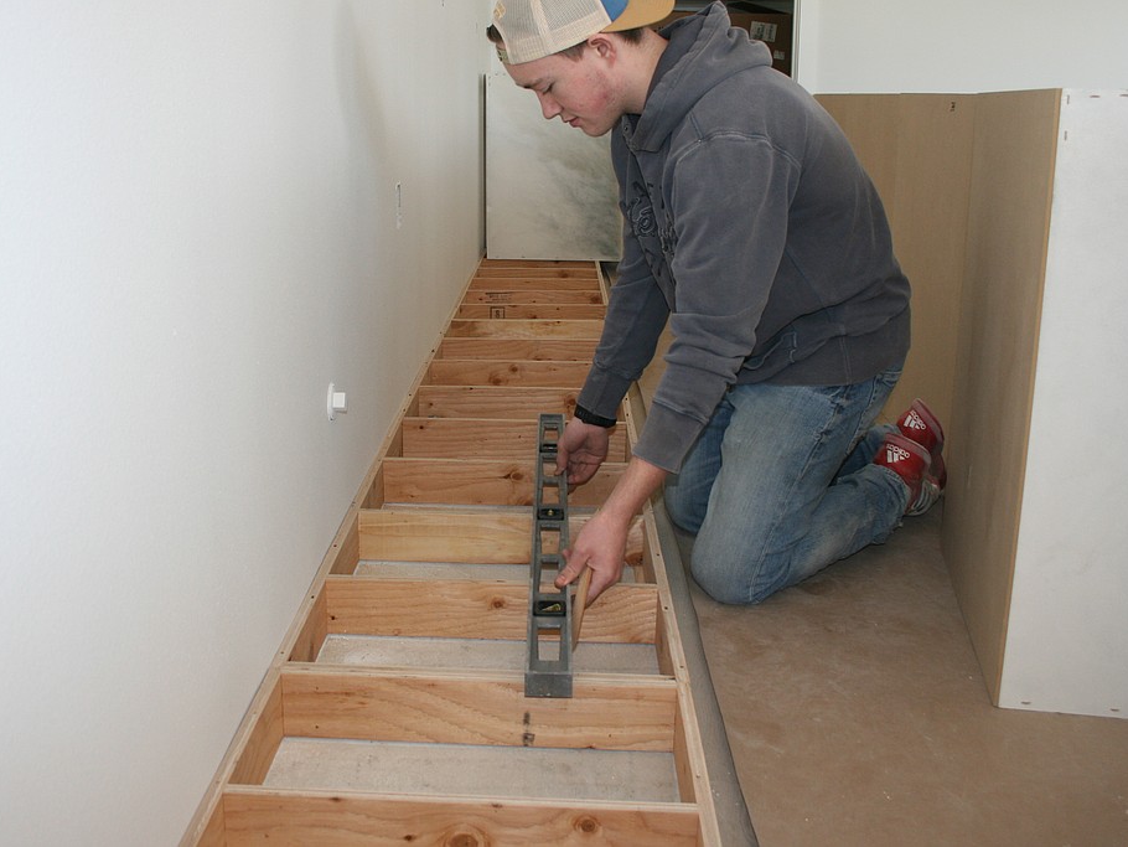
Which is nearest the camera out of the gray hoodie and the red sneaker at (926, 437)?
gray hoodie
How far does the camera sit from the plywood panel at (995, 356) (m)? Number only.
2.09
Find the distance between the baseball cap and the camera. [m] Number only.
1.84
